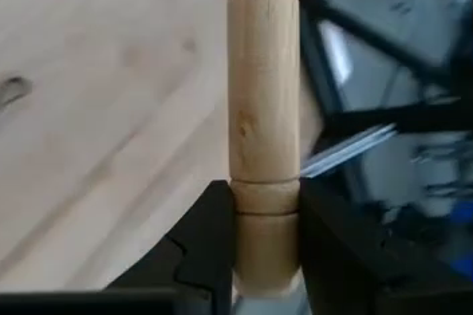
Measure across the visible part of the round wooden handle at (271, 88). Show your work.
Physical size: about 1.6 cm
Edge pixels: (230, 89), (298, 88)
Size in the image = sqrt((298 - 230)^2 + (89 - 88)^2) = 68 px
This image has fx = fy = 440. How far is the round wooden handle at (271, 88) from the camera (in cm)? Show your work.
Depth = focal length * physical size / size in the image = 440 * 1.6 / 68 = 10.4 cm
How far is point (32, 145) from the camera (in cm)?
29.6
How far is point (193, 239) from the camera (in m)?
0.074
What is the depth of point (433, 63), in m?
0.568
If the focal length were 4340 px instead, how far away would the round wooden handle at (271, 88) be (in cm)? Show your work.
Depth = focal length * physical size / size in the image = 4340 * 1.6 / 68 = 102.1 cm
